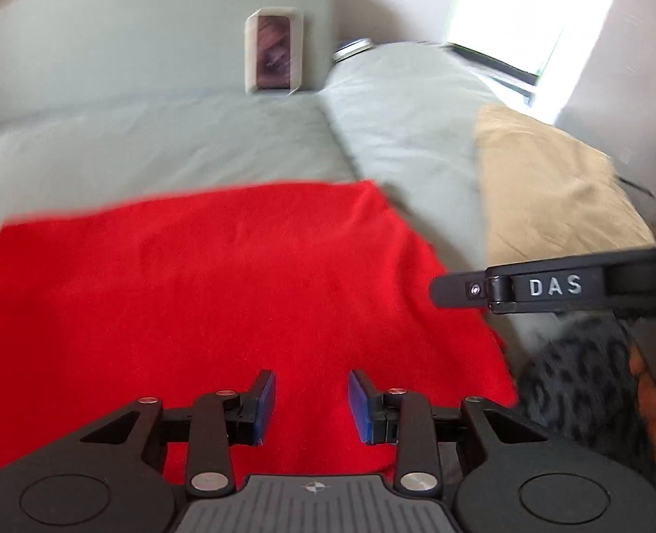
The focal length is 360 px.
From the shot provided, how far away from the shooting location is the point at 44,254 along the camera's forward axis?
0.21m

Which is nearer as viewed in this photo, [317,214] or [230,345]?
[230,345]

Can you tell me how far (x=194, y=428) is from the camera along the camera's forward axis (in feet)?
0.25

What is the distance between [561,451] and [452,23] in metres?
0.94

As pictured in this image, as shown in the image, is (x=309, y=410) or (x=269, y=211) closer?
(x=309, y=410)

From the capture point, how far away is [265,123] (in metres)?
0.45

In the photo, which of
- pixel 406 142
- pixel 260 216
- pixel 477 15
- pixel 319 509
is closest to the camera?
pixel 319 509

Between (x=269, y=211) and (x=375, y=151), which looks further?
(x=375, y=151)

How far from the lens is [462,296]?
0.582 ft

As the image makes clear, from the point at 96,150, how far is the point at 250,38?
32.2cm

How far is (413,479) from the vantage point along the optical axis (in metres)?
0.06

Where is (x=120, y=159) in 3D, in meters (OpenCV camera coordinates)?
(-0.232, -0.126, 0.343)

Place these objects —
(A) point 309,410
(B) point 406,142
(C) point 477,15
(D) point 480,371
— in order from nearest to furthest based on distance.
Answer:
(A) point 309,410
(D) point 480,371
(B) point 406,142
(C) point 477,15

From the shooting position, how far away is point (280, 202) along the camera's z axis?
0.32 m

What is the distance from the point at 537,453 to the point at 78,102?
701 millimetres

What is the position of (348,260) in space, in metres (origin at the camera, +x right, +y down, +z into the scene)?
(0.015, -0.005, 0.263)

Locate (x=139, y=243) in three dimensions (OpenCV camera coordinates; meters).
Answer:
(-0.142, -0.019, 0.244)

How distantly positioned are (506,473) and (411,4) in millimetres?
892

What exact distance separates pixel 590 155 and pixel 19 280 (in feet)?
1.92

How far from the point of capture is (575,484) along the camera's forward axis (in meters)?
0.05

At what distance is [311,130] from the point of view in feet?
1.51

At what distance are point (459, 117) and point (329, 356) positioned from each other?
37.3 cm

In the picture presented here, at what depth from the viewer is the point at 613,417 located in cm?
16.8
